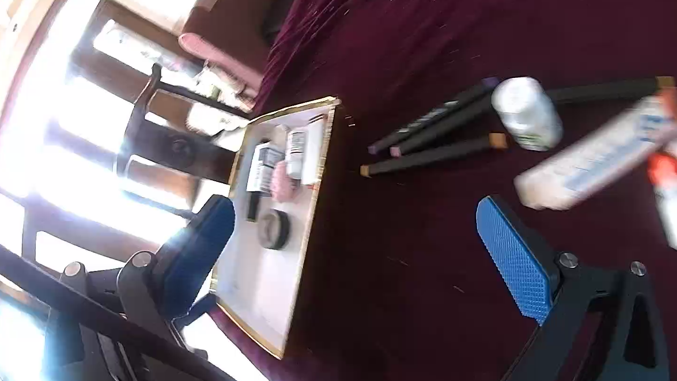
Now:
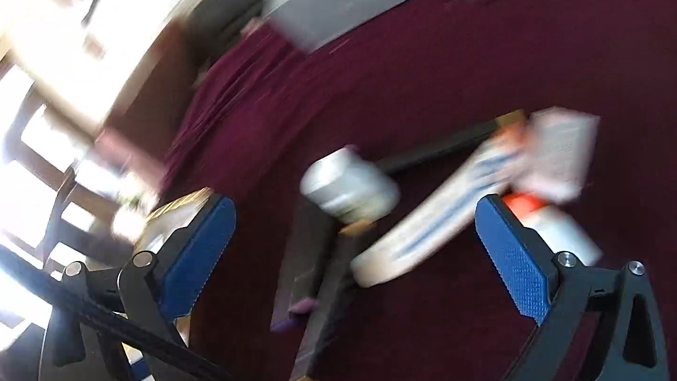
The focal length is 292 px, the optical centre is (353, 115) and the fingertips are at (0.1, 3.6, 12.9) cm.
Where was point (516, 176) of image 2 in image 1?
[667, 140]
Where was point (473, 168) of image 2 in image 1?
[637, 119]
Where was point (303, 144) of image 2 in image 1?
[455, 55]
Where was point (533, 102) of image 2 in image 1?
out of view
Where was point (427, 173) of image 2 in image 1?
[590, 112]
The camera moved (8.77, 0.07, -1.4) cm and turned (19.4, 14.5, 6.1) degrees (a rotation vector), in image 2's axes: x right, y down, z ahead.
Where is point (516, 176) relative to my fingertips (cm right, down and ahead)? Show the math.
Same point in image 1: (667, 140)
Lens distortion: too large to triangulate
Estimated depth ≈ 15.7 cm
Right of the camera ≈ 10.1 cm
Down from the camera ≈ 3.8 cm
From the fingertips = (right, down, depth) - fingertips = (10.1, 3.8, 15.7) - (0.1, 3.6, 12.9) = (10.0, 0.2, 2.8) cm
Between the fingers? no
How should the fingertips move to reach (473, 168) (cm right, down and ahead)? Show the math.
Same point in image 1: (637, 119)
Lens distortion: too large to triangulate
Estimated depth ≈ 17.8 cm
Right of the camera ≈ 7.9 cm
Down from the camera ≈ 3.5 cm
From the fingertips = (right, down, depth) - fingertips = (7.9, 3.5, 17.8) - (0.1, 3.6, 12.9) = (7.8, -0.1, 4.9) cm
Between the fingers? no
